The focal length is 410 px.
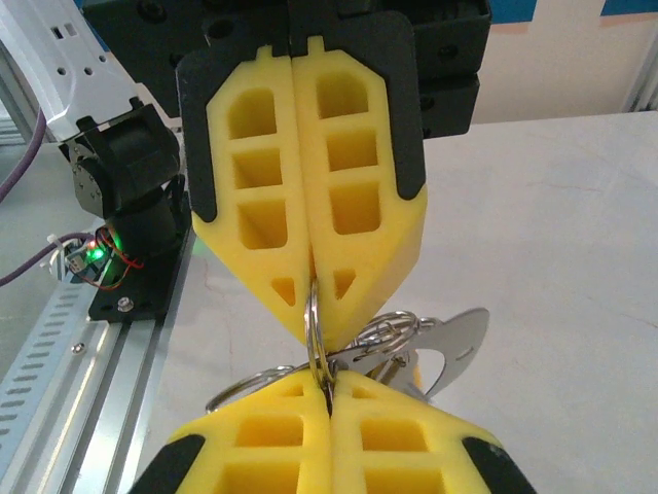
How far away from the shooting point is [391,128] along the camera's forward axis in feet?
0.276

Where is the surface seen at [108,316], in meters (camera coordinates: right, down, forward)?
(-0.194, 0.062, 0.357)

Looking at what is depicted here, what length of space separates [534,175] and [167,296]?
46.0cm

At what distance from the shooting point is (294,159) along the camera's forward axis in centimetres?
8.4

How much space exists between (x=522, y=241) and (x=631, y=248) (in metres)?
0.105

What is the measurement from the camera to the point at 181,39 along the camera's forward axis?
104mm

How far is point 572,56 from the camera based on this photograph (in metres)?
0.644

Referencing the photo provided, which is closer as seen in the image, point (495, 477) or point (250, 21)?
point (495, 477)

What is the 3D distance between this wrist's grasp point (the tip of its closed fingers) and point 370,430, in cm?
2.3

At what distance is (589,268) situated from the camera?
1.272 feet

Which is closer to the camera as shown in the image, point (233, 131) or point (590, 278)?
point (233, 131)

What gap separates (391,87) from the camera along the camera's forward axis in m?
0.084

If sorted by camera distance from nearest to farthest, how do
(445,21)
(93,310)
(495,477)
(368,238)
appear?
(495,477) < (368,238) < (445,21) < (93,310)

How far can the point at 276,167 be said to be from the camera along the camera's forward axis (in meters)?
0.089

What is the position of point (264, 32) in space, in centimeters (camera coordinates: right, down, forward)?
(-1.4, -4.9, 9.1)

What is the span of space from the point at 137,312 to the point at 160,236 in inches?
3.08

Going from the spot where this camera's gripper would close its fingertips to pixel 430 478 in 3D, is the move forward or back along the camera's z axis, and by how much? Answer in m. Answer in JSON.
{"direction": "back", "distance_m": 0.034}

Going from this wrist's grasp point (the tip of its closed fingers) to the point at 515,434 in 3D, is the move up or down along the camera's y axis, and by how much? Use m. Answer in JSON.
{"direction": "down", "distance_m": 0.094}

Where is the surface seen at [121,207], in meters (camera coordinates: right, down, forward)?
(-0.179, -0.035, 0.350)

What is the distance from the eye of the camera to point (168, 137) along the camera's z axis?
0.355m

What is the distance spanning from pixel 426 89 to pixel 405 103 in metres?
0.047

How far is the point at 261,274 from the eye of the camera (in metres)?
0.084

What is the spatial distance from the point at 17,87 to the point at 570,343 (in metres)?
0.777

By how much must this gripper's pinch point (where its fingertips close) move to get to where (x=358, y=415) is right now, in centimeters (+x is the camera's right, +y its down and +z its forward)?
(0.4, -0.4, -2.3)

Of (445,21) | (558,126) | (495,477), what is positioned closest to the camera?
(495,477)

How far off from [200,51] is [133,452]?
28.0 cm

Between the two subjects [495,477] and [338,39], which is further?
[338,39]
